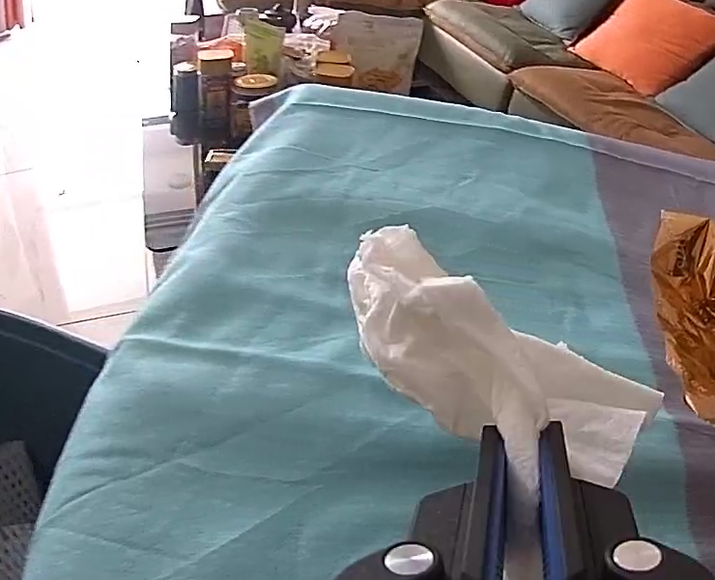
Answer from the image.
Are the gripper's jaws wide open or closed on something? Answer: Closed on something.
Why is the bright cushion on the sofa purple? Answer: It's orange, not purple.
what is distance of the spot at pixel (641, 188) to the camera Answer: 36.1 cm
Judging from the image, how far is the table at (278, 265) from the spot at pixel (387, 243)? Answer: 13.4 cm
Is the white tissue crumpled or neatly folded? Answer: Crumpled.
